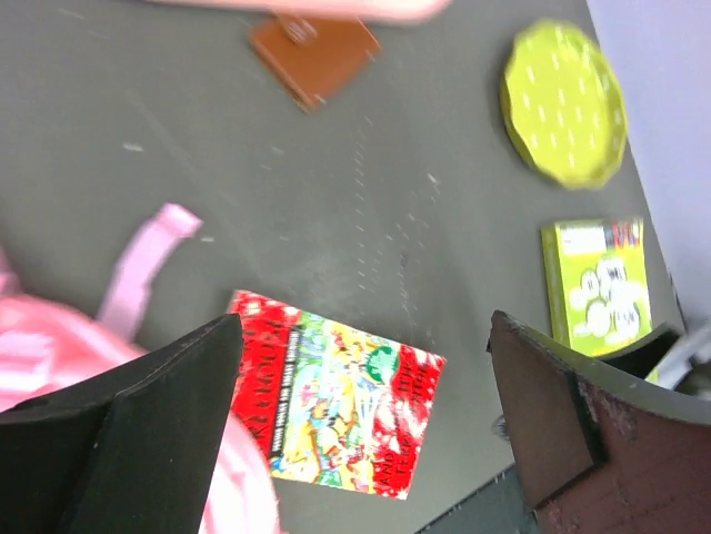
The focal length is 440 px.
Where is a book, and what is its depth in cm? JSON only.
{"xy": [333, 406], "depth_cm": 36.2}
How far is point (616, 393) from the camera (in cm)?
7.8
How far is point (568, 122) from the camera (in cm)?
52.9
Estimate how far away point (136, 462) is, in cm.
8.2
